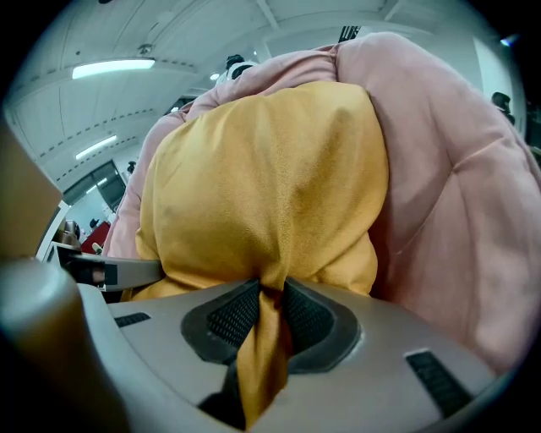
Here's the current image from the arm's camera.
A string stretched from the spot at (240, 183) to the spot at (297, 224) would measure 6.4 cm.
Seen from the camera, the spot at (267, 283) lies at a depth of 10.9 cm.
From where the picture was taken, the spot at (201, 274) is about 12.5 cm away.
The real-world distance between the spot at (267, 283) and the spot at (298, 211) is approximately 7.1 cm.
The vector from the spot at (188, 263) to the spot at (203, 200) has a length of 7.4 cm.
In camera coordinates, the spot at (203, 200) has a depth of 11.8 cm.
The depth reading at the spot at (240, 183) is 11.4 cm.
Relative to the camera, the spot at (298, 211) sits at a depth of 10.9 cm.
